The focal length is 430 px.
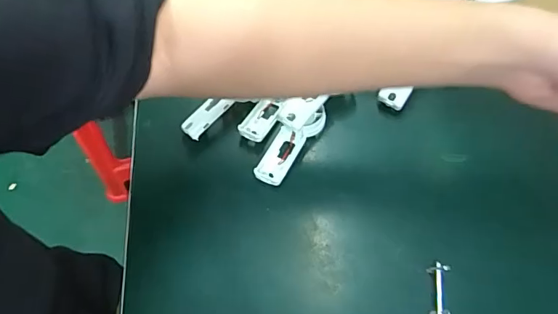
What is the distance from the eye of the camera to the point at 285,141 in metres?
0.394

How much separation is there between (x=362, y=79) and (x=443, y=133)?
162 millimetres

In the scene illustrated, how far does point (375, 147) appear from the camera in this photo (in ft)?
1.392

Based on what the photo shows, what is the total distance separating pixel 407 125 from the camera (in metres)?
0.415

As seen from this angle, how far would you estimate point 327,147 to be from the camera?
427 mm

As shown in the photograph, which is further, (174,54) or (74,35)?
(174,54)

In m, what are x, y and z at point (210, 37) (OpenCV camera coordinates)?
(-0.043, -0.075, 0.271)

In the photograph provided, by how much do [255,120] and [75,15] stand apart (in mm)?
197

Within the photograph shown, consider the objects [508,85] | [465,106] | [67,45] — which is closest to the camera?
[67,45]

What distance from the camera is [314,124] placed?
391 mm

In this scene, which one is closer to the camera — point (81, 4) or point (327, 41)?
point (81, 4)

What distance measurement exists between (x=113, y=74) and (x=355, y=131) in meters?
0.246

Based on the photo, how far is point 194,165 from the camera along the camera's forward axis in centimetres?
40.7

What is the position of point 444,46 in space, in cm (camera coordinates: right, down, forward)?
(10.1, -6.8, 26.4)

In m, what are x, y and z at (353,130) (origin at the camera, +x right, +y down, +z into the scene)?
(0.073, -0.026, 0.423)

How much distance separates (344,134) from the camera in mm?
423

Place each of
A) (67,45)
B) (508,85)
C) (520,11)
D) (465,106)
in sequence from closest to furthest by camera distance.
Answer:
(67,45), (520,11), (508,85), (465,106)

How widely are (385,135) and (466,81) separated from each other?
0.138 meters

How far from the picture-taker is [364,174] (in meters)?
0.430

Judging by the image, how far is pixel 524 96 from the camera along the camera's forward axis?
0.292m

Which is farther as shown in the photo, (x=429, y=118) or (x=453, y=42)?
(x=429, y=118)

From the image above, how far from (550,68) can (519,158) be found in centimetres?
17.0

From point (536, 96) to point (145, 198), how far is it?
32.5cm
